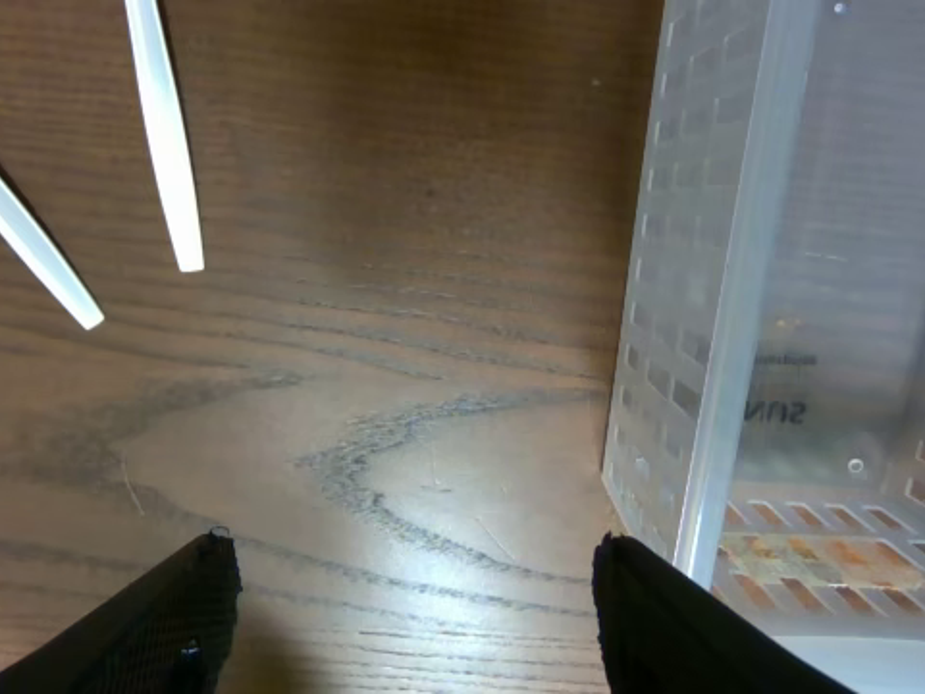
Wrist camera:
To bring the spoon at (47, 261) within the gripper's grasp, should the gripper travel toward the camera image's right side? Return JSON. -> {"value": "no"}
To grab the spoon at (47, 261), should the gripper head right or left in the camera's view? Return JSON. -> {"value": "left"}
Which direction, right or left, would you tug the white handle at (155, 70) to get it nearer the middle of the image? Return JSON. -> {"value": "right"}
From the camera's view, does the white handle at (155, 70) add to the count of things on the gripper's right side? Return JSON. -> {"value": "no"}
